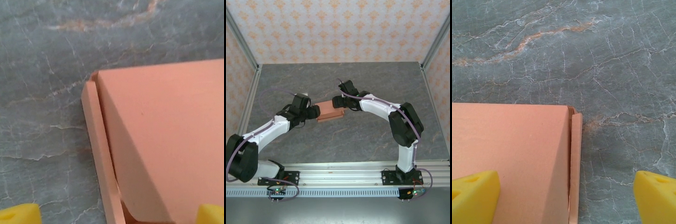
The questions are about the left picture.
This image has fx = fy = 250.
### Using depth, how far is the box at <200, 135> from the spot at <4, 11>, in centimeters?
16.8 centimeters

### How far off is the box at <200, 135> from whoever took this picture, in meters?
0.128 meters

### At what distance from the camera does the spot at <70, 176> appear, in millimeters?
179 millimeters

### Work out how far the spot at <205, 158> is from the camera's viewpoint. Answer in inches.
4.6 inches

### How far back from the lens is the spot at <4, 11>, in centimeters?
19.3 centimeters

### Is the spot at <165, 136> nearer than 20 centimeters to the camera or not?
Yep

